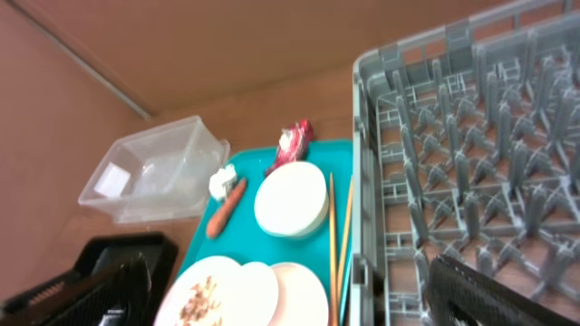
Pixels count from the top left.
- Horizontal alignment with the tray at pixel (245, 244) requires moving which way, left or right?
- Left.
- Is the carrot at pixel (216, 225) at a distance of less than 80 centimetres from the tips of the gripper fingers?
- Yes.
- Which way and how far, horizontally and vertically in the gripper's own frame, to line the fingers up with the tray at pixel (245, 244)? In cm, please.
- 7 centimetres left / 26 centimetres down.
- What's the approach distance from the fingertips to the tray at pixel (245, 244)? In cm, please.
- Roughly 32 centimetres.
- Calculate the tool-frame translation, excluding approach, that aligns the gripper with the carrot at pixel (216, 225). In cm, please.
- 13 centimetres left / 24 centimetres down.
